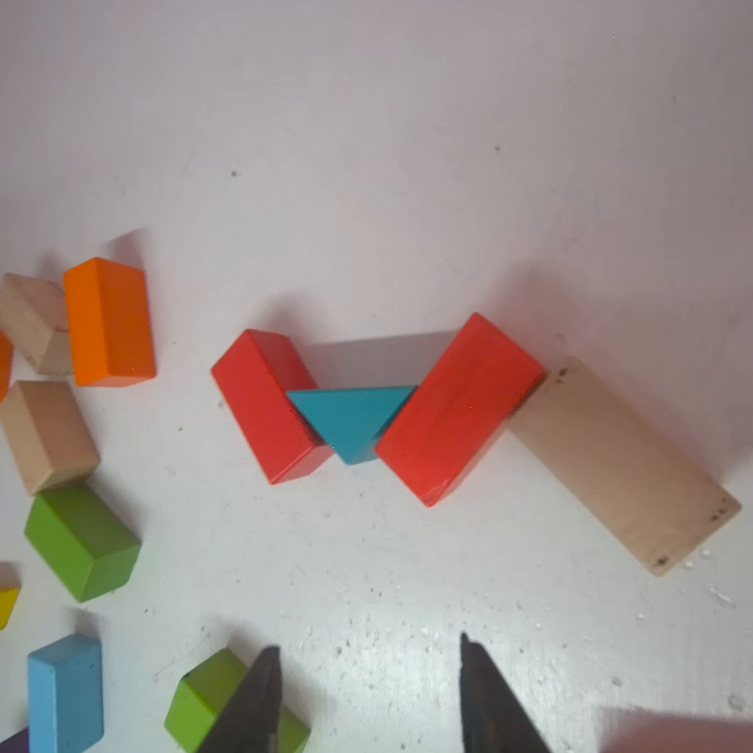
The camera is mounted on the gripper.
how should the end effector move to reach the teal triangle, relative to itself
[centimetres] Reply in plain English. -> 1.2 cm to the left, 0.2 cm up and 9.6 cm forward, gripper frame.
